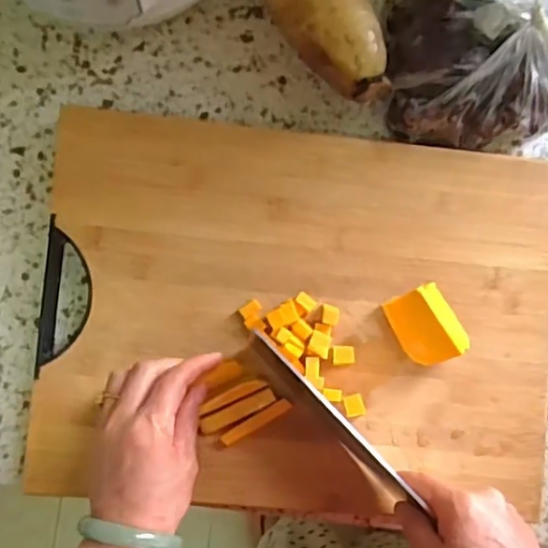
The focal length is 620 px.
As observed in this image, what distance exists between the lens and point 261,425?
1.488 feet

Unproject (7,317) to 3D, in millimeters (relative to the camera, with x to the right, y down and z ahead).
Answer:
(-206, 36, 503)

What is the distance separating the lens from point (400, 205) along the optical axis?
490 mm

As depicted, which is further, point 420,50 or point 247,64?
point 247,64

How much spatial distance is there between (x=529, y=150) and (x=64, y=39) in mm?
391

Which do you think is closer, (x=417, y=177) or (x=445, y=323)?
(x=445, y=323)

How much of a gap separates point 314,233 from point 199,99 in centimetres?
14.8

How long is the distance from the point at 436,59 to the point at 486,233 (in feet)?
0.451

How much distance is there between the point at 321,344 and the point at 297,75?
0.744ft

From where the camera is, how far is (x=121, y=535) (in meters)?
0.379

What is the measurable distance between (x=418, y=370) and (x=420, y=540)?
5.51 inches

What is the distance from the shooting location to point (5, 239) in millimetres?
511

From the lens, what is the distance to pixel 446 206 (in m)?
0.495

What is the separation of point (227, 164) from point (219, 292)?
9.8cm

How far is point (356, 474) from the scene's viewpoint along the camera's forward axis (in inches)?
18.24

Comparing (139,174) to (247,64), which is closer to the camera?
(139,174)

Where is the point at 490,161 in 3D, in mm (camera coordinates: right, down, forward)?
(177, -91, 501)

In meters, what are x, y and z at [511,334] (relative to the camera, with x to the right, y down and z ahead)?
(0.191, 0.048, 0.476)

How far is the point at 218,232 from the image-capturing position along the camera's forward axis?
48.5cm

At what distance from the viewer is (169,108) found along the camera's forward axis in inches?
20.83

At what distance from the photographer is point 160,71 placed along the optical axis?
20.97 inches
